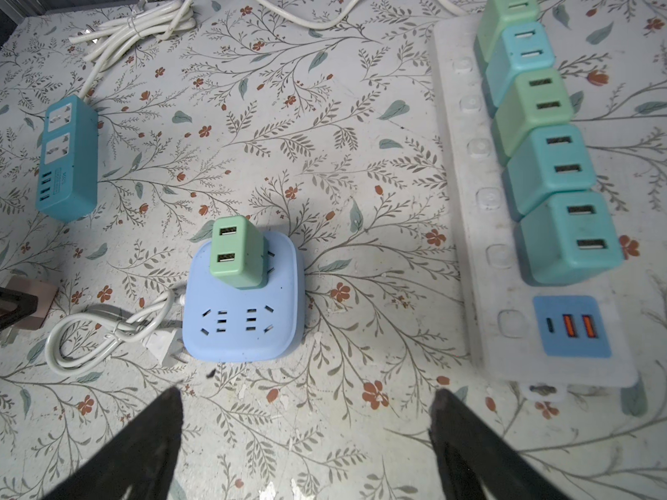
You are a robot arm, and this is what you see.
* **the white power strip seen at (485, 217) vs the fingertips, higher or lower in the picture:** Higher.
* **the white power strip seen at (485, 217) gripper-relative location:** 5.2 inches to the right / 0.5 inches up / 5.0 inches forward.
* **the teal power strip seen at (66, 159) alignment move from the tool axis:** 10.9 inches to the left / 0.9 inches up.
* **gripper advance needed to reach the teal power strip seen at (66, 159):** 10.9 inches.
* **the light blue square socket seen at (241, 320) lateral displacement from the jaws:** 1.9 inches to the left.
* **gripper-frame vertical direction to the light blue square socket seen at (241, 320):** Down.
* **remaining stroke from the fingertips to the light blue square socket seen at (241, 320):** 4.3 inches.
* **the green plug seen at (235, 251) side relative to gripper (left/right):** Left.
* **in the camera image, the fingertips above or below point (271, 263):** Below.
